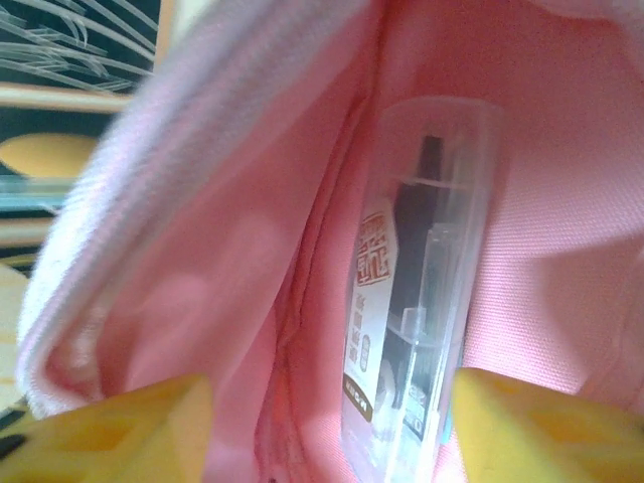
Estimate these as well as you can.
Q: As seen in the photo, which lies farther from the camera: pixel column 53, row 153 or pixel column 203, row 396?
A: pixel column 53, row 153
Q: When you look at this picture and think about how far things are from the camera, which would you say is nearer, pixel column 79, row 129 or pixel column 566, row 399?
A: pixel column 566, row 399
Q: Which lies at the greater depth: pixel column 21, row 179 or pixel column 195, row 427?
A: pixel column 21, row 179
